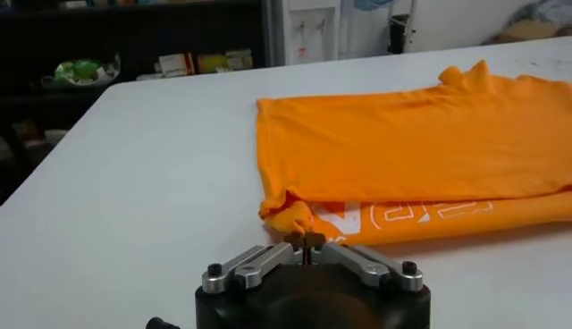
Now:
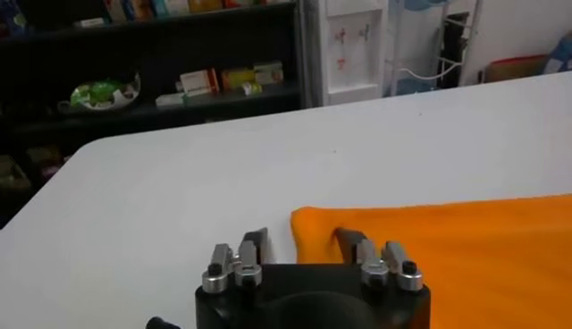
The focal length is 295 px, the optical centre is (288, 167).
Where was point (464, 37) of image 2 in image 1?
[405, 34]
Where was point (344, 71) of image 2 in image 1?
[305, 58]
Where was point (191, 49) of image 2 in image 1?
[169, 35]
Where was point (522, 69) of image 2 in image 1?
hidden
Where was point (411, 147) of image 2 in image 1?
[317, 81]
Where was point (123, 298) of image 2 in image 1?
[163, 134]
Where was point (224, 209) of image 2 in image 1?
[211, 106]
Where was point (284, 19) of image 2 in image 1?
[254, 13]
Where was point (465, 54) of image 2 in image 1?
[406, 47]
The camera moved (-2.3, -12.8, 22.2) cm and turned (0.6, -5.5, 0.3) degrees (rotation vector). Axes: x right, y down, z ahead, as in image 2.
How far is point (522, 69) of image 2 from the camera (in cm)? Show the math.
In image 1: hidden, so can't triangulate
Depth ~ 170.3 cm
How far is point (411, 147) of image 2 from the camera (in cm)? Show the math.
In image 1: (317, 81)
Lens distortion: small
With the camera's turn undone = (317, 81) rotated by (-0.6, 5.5, -0.3) degrees = (345, 83)
Shift in x = 345 - 411 = -66 px
Pixels from centre = 345 - 288 = 57 px
Depth = (focal length * move right - pixels from centre * move ahead) / shift = (295 * (-2.3) - 57 * 22.2) / (-66) = (-678.5 - 1265.4) / (-66) = -1943.9 / (-66) = 29.5 cm
